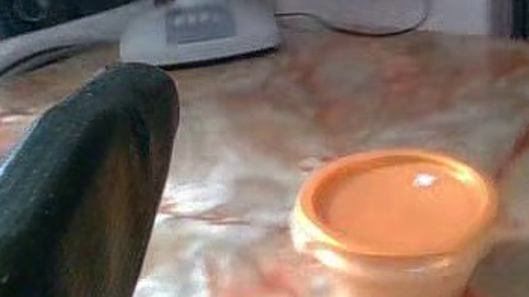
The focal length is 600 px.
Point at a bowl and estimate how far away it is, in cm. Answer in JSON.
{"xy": [398, 220], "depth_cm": 38.0}
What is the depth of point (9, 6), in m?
1.018
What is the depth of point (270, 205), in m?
0.488
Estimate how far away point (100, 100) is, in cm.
8.2
